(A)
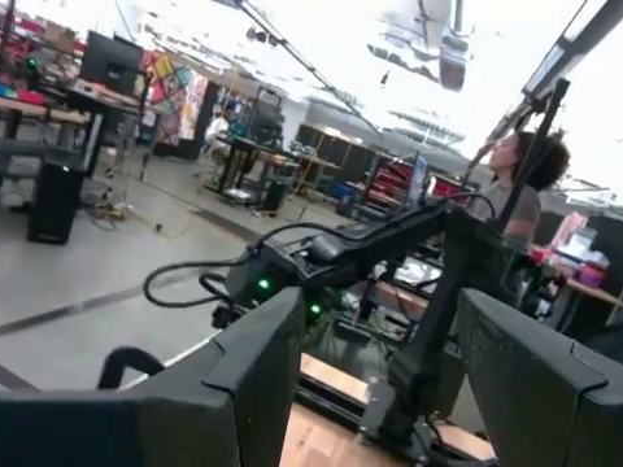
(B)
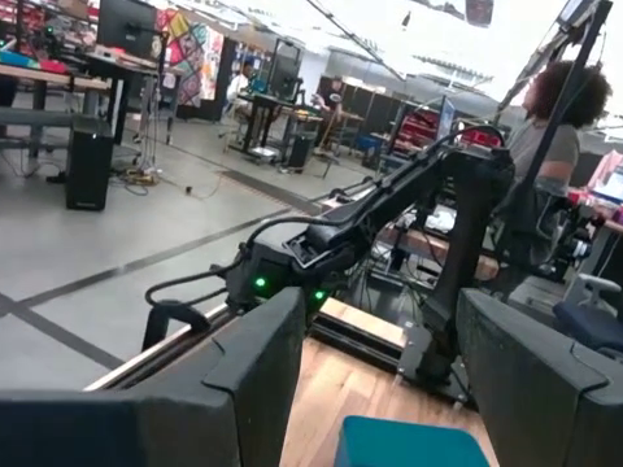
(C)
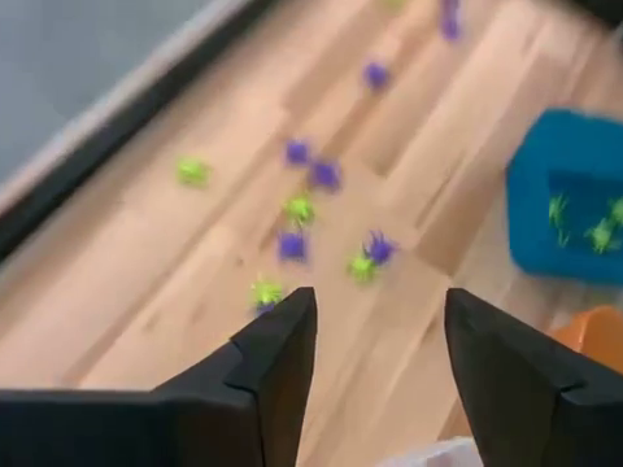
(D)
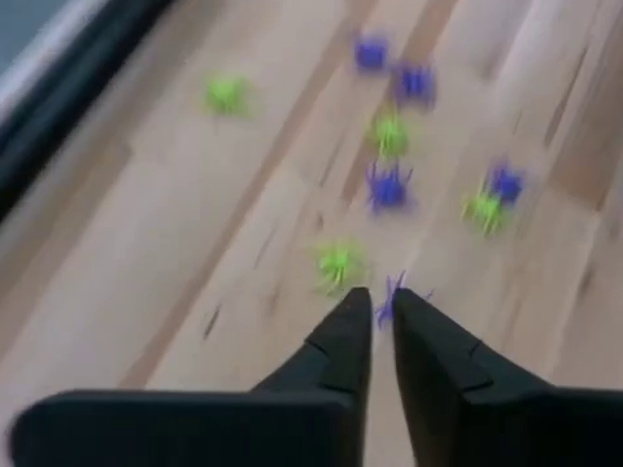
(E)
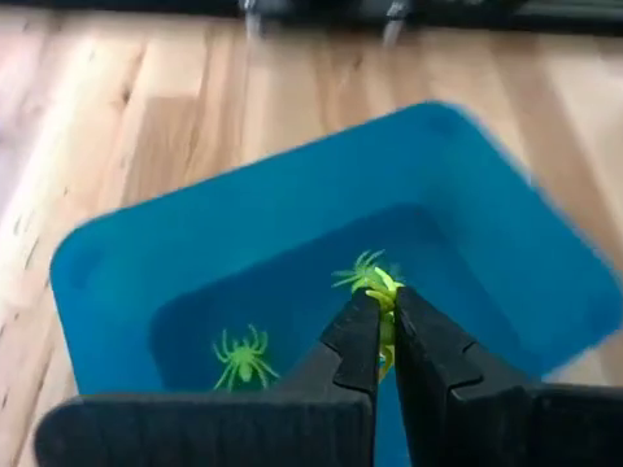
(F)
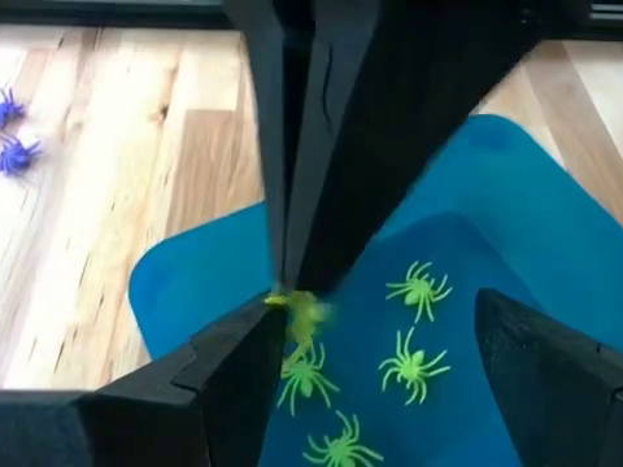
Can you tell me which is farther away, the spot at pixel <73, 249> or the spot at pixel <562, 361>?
spot at pixel <73, 249>
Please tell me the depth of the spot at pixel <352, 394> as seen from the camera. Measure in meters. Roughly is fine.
0.2
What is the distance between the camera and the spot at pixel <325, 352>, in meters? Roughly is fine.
0.2
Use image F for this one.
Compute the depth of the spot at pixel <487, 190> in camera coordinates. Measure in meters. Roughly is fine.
0.2
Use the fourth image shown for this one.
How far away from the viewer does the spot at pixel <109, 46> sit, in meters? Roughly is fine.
0.2
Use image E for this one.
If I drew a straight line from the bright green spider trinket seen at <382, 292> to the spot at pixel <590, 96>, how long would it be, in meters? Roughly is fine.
0.3
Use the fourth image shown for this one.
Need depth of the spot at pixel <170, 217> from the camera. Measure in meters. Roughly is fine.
0.2
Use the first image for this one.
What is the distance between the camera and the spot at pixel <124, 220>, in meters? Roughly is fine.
4.3
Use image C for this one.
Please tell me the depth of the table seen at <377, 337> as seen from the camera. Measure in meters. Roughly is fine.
0.3
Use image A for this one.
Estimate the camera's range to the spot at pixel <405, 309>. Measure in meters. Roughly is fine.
1.7
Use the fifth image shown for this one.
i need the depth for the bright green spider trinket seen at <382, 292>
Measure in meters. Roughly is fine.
0.1
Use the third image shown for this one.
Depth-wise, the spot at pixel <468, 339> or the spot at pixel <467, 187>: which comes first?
spot at pixel <468, 339>
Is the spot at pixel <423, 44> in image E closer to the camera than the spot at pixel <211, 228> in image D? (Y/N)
N
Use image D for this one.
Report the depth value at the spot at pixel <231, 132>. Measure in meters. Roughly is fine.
0.2
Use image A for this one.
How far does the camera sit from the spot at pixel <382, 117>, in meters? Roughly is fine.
5.5
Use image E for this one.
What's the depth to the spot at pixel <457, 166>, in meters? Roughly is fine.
0.2
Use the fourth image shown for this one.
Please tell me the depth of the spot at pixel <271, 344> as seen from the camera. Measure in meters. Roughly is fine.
0.2
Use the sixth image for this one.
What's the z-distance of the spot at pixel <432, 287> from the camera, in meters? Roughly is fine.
0.2
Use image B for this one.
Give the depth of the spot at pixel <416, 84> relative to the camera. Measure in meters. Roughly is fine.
5.2
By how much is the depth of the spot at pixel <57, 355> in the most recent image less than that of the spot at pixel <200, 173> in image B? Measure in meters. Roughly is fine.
5.1
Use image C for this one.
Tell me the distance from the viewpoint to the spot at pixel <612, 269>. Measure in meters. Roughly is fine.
0.3
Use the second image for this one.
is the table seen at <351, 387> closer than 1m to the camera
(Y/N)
Y
